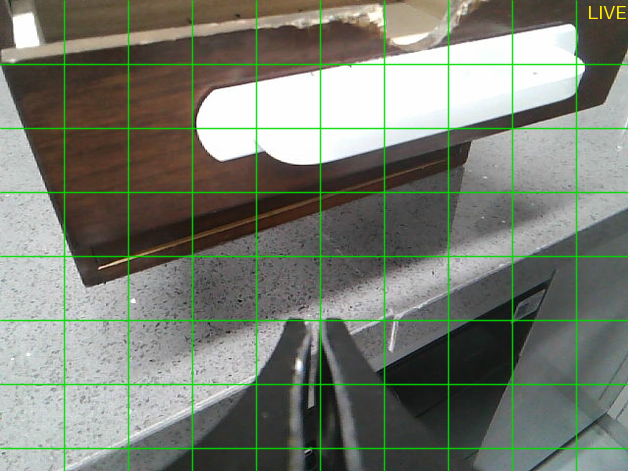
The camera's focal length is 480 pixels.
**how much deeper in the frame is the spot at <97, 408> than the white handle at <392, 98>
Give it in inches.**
~1.8 inches.

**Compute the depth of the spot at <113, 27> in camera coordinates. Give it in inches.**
~14.6 inches.

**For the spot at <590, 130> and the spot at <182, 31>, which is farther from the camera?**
The spot at <590, 130>.

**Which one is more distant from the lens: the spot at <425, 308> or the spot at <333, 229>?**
The spot at <333, 229>.

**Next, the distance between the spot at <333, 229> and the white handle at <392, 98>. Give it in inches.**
~7.6 inches.

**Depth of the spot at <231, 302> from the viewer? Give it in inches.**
~13.3 inches.

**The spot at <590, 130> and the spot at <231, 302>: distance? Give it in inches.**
~18.0 inches.

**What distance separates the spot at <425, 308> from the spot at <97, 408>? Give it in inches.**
~8.5 inches.

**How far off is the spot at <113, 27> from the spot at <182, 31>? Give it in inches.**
~9.2 inches.

